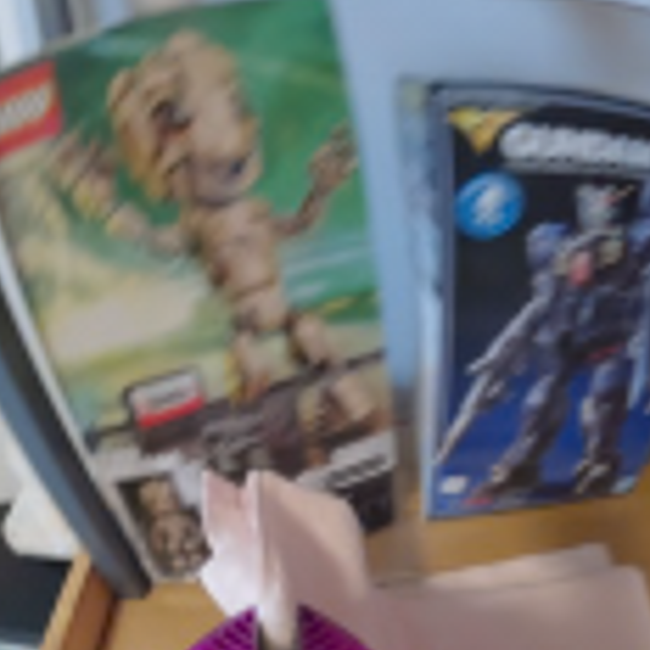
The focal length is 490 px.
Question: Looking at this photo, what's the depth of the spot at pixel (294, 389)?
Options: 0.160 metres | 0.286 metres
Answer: 0.286 metres

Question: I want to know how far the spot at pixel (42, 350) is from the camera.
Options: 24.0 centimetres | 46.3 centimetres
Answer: 24.0 centimetres

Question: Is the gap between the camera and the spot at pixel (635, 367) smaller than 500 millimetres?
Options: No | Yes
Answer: Yes

